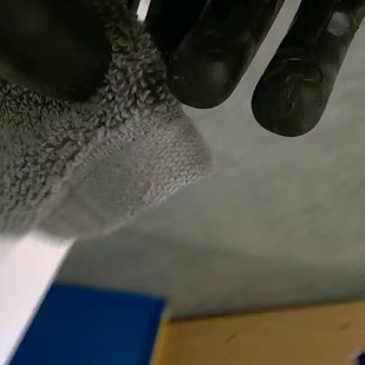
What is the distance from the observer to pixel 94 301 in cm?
101.3

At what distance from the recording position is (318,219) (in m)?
0.804

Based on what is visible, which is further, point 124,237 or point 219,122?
point 124,237

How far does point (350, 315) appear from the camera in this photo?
0.891 metres

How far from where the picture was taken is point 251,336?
937mm

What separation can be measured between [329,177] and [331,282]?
0.238m

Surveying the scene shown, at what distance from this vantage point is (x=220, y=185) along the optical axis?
0.802m

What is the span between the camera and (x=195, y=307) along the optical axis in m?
1.009

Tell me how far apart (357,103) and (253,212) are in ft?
0.841

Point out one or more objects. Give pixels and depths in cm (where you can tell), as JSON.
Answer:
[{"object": "towel", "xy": [6, 144]}, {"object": "blue mat", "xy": [89, 357], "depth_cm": 93.3}]

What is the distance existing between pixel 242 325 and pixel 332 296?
18.2 cm

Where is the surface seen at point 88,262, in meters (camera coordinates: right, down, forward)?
(-0.201, 0.169, 0.993)

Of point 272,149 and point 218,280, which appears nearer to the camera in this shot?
point 272,149

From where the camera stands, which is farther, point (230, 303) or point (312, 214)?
point (230, 303)

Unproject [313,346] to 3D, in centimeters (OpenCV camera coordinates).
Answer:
(23.1, 29.0, 87.8)

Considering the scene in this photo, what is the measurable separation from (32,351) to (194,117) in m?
0.594

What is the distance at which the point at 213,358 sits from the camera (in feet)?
3.057

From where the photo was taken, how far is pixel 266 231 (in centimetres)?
84.2
